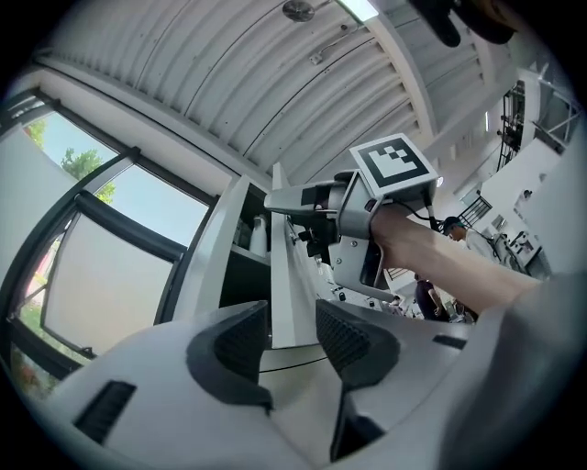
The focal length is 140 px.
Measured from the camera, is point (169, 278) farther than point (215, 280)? Yes
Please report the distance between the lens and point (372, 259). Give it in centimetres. About 12.3 centimetres
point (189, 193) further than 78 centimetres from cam Yes
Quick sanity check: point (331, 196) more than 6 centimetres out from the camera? Yes
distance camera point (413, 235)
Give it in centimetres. About 11.0 centimetres
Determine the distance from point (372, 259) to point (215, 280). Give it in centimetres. About 20.0 centimetres
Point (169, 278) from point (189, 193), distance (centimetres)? About 80.3 centimetres
